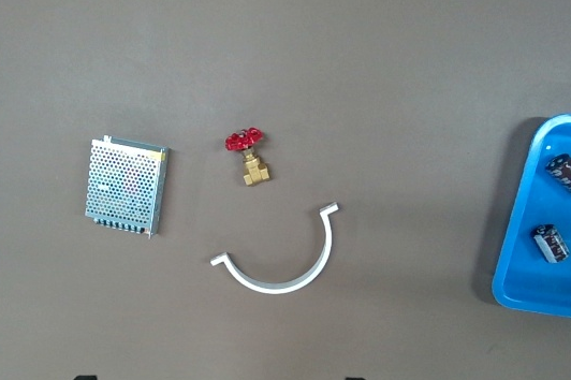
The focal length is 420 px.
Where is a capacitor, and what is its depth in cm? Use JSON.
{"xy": [547, 238], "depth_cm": 55.3}
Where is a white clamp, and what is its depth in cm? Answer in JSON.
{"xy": [297, 283], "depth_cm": 60.7}
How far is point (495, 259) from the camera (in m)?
0.594
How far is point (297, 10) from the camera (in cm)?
54.4
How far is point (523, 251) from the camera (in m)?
0.586
